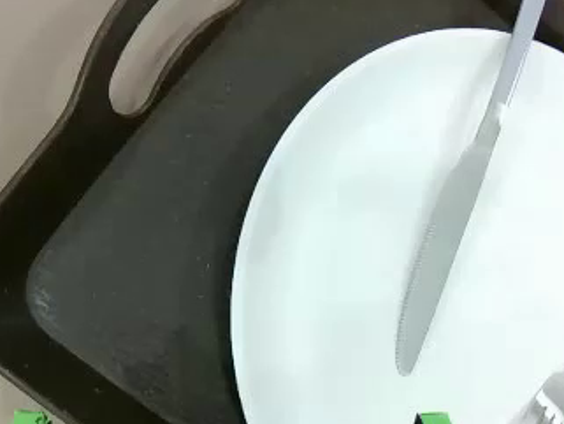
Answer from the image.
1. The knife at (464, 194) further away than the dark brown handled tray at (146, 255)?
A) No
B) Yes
B
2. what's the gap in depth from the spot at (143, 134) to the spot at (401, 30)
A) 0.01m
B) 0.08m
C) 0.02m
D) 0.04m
D
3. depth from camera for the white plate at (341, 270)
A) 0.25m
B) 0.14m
A
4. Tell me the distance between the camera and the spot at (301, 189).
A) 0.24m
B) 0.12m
A
